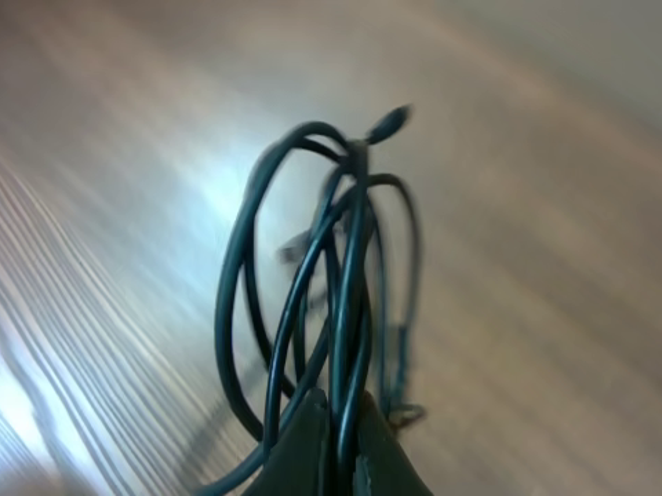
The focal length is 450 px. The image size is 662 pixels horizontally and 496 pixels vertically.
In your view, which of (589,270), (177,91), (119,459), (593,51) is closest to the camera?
(119,459)

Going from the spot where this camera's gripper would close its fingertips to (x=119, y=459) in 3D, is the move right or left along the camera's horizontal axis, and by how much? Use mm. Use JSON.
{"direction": "left", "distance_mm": 186}

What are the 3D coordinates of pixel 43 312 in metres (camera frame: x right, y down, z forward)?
(-0.282, 0.063, 0.443)

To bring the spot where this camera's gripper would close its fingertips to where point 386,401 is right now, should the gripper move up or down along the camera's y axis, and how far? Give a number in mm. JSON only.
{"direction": "down", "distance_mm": 101}

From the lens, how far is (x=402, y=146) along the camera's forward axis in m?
0.50

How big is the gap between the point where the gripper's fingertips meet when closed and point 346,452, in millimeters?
19

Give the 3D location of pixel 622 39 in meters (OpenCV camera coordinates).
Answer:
(0.296, -0.212, 0.442)

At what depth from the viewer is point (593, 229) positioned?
449 mm

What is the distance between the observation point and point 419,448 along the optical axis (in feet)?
1.26

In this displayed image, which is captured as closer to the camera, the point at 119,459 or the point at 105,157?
the point at 119,459

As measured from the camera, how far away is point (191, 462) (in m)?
0.39

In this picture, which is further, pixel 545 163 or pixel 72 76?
pixel 72 76

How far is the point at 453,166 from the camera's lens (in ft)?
1.59

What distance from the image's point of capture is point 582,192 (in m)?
0.47

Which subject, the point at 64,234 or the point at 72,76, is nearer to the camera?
the point at 64,234

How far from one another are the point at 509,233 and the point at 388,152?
0.16 meters

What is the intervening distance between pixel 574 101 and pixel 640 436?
358mm

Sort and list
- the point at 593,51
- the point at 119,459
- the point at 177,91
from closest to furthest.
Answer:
the point at 119,459 → the point at 593,51 → the point at 177,91

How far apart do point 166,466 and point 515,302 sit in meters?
0.35

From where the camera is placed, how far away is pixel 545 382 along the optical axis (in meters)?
0.40

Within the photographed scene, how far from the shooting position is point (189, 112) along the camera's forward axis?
52.6cm

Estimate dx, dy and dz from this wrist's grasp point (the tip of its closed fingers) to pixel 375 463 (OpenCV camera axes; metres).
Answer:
(0.004, -0.005, -0.033)

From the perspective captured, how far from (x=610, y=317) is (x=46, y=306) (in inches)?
21.54

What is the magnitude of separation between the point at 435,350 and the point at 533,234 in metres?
0.16

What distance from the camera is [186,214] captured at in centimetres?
47.6

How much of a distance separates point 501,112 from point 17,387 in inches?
22.47

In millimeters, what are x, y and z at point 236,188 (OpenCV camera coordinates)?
(-101, -65, 485)
